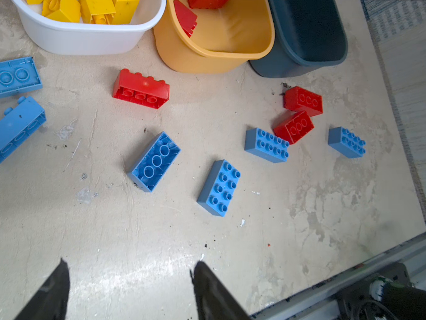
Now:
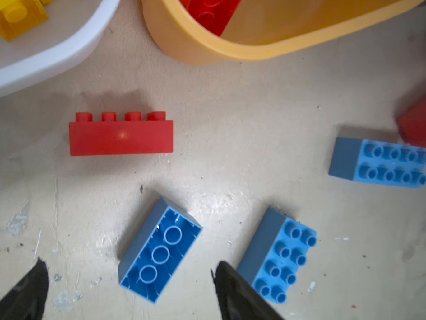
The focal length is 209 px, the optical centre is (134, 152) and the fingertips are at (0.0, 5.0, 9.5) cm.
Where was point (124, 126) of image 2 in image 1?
[147, 80]
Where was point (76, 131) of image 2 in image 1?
[122, 74]
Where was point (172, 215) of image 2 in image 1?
[165, 137]
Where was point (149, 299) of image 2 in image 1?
[148, 188]
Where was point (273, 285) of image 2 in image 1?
[220, 200]
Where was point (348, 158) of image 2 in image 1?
[251, 136]
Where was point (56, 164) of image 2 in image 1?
[98, 102]
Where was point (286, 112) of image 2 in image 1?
[220, 110]
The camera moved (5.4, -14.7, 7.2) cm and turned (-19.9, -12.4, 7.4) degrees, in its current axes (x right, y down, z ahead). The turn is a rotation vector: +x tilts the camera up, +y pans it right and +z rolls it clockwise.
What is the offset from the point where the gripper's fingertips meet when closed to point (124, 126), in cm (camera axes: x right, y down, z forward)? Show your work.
Match in image 1: (147, 80)
Lens distortion: small
Corrected for the turn = (147, 80) rotated by (19.9, 12.4, -7.4) degrees = (185, -27)
Shift in y = -27 − 126 = -153 px
Pixels from centre = -27 − 152 = -179 px
Depth = (focal length × move down − pixels from centre × move ahead) ÷ shift = (209 × (-14.7) − (-179) × 7.2) ÷ (-153) = (-3072.3 − (-1288.8)) ÷ (-153) = -1783.5 ÷ (-153) = 11.7 cm
Right of the camera ≈ -0.5 cm
Down from the camera ≈ -1.3 cm
From the fingertips = (right, down, depth) − fingertips = (-0.5, -1.3, 11.7) − (0.0, 5.0, 9.5) = (-0.5, -6.3, 2.2) cm
Between the fingers? no
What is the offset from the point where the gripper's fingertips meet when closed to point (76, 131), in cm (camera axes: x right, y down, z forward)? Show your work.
Match in image 1: (122, 74)
Lens distortion: small
Corrected for the turn = (122, 74) rotated by (19.9, 12.4, -7.4) degrees = (152, -27)
Shift in y = -27 − 131 = -158 px
Pixels from centre = -27 − 152 = -179 px
Depth = (focal length × move down − pixels from centre × move ahead) ÷ shift = (209 × (-14.7) − (-179) × 7.2) ÷ (-158) = (-3072.3 − (-1288.8)) ÷ (-158) = -1783.5 ÷ (-158) = 11.3 cm
Right of the camera = (x − centre x) × depth ÷ focal length = (76 − 134) × 11.3 ÷ 209 = -3.1 cm
Down from the camera = (y − centre y) × depth ÷ focal length = (131 − 152) × 11.3 ÷ 209 = -1.1 cm
From the fingertips = (right, down, depth) − fingertips = (-3.1, -1.1, 11.3) − (0.0, 5.0, 9.5) = (-3.1, -6.1, 1.8) cm
Between the fingers? no
